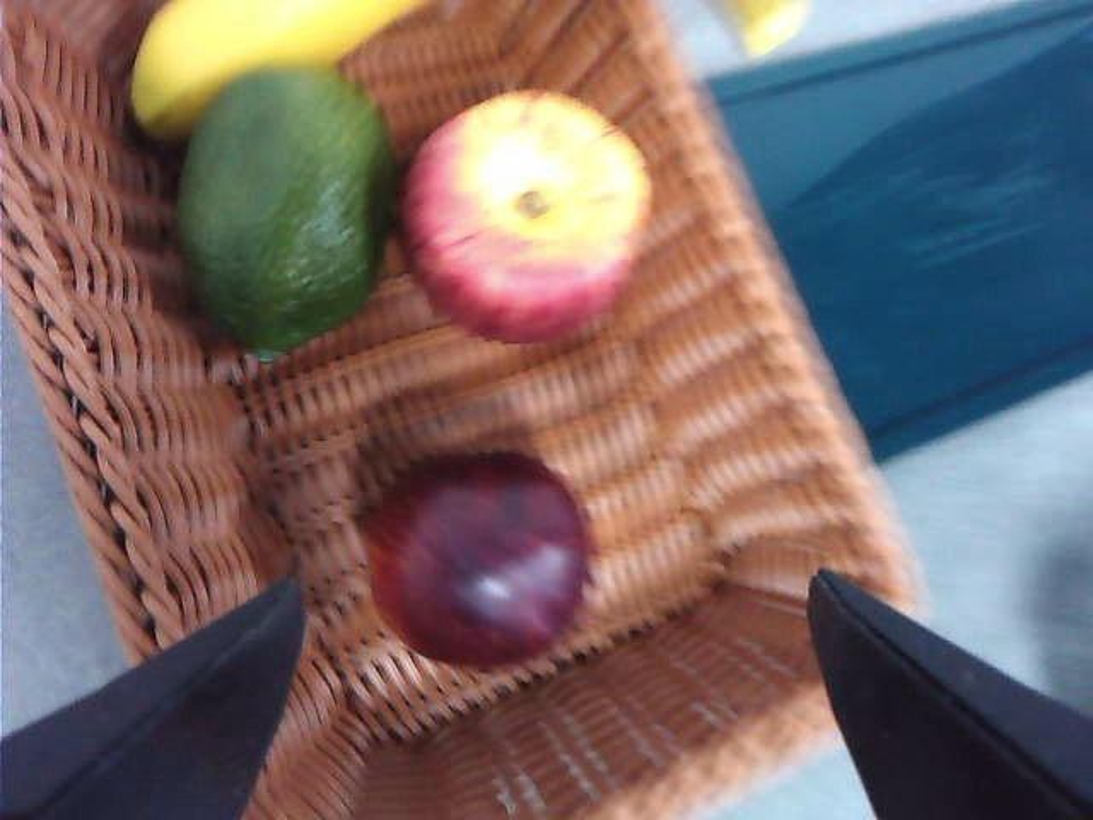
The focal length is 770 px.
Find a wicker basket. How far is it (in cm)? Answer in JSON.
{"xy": [718, 429], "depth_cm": 25.3}
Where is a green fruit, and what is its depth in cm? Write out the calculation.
Pixel: (282, 205)
Edge pixels: (285, 69), (285, 354)
Span in pixels = 354 - 69 = 285 px
True span ≈ 7.9 cm
Depth = focal length × true span / span in pixels = 770 × 7.9 / 285 = 21.3 cm
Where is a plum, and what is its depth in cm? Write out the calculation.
Pixel: (482, 554)
Edge pixels: (371, 577), (592, 542)
Span in pixels = √((592 - 371)² + (577 - 542)²) = 224 px
True span ≈ 5.9 cm
Depth = focal length × true span / span in pixels = 770 × 5.9 / 224 = 20.3 cm
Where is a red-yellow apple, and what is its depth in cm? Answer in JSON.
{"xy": [526, 212], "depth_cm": 20.8}
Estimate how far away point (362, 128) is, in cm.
21.8
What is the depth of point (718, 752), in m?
0.201
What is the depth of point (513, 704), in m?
0.246
